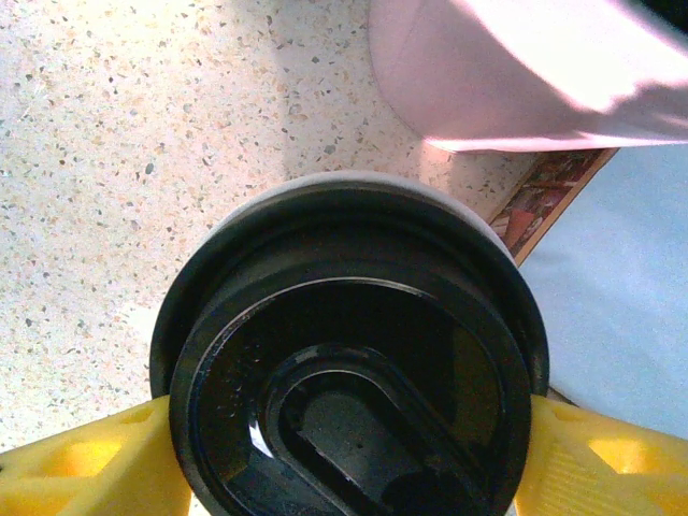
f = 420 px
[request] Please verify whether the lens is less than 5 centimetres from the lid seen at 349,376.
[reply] No
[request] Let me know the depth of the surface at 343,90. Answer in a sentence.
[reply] The camera sees the surface at 343,90 at a depth of 18.9 centimetres.
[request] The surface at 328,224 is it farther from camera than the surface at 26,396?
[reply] No
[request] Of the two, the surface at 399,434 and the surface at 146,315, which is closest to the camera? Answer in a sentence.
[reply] Between the surface at 399,434 and the surface at 146,315, the one closer to the camera is the surface at 399,434.
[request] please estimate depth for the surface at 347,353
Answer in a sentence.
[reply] The depth of the surface at 347,353 is 7.5 centimetres.
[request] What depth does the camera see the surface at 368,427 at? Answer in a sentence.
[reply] The distance from the camera to the surface at 368,427 is 7.8 centimetres.
